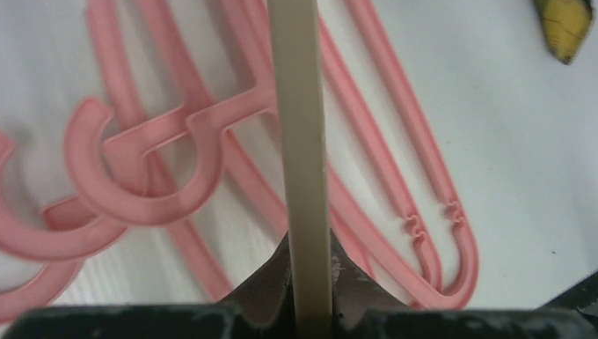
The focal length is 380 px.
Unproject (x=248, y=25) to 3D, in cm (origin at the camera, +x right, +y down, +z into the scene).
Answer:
(-3.1, -8.9, 24.0)

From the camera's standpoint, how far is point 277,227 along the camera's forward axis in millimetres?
247

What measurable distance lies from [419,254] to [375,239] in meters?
0.051

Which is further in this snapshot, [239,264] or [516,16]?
[516,16]

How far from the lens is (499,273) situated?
0.320 meters

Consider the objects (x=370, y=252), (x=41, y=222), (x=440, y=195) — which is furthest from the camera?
(x=440, y=195)

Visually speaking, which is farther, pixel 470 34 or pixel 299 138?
pixel 470 34

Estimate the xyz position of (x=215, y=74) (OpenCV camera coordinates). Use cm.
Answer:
(-5.1, -5.8, 23.8)

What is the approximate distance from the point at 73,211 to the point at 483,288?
0.305 m

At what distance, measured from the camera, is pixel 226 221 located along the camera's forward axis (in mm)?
238

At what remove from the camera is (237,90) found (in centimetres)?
24.0

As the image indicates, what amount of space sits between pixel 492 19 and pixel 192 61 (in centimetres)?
27.5

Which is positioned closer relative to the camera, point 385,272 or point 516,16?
point 385,272

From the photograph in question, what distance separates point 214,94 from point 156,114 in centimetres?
3.5

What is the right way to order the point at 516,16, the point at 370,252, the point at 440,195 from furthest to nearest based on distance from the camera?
the point at 516,16, the point at 440,195, the point at 370,252

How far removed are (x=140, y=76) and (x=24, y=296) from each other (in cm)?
13.2

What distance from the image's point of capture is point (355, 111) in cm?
27.0

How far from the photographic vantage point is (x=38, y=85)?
210 millimetres

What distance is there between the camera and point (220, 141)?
8.68 inches

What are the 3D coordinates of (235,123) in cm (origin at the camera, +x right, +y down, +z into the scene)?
(-3.7, -2.6, 22.4)

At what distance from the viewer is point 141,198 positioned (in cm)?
19.7

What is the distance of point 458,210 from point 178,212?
0.217 metres

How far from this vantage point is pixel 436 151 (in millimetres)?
298
